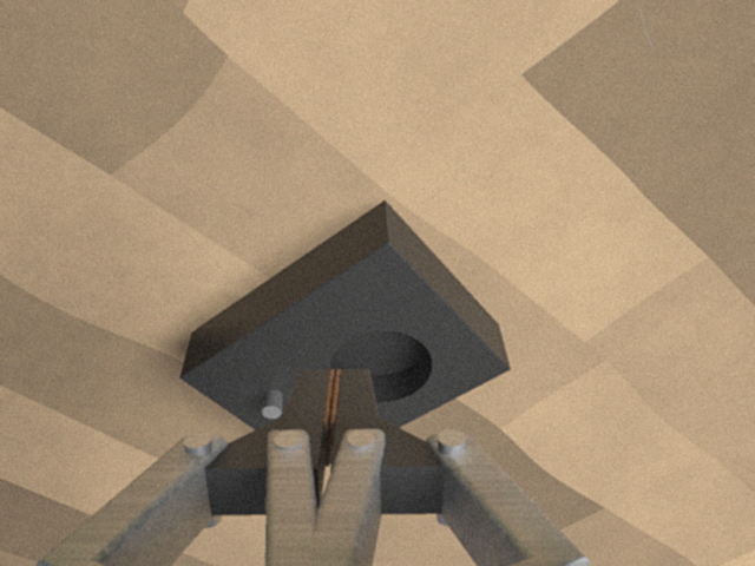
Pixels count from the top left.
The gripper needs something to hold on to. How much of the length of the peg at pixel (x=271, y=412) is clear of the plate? roughly 7 mm
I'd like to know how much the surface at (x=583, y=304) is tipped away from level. roughly 0°
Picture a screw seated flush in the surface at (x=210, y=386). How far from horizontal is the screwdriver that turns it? roughly 90°
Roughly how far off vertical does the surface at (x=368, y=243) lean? roughly 0°
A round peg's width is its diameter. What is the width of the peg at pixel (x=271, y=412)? roughly 6 mm
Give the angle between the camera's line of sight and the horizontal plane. roughly 51°
